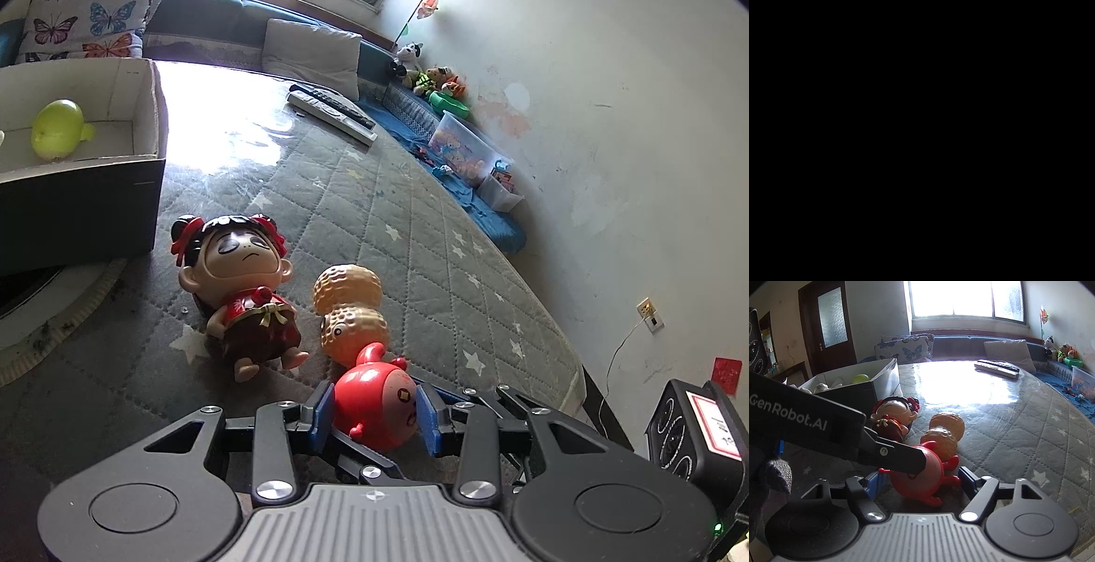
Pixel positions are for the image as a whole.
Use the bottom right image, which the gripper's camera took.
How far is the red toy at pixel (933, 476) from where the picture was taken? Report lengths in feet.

0.4 feet

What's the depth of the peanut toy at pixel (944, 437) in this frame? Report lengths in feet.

0.5 feet

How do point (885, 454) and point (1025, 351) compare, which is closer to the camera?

point (885, 454)

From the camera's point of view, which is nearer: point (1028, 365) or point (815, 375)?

point (1028, 365)

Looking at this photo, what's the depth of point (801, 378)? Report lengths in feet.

6.5 feet

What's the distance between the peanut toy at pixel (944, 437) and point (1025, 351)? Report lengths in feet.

6.5 feet

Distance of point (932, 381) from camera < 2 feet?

yes

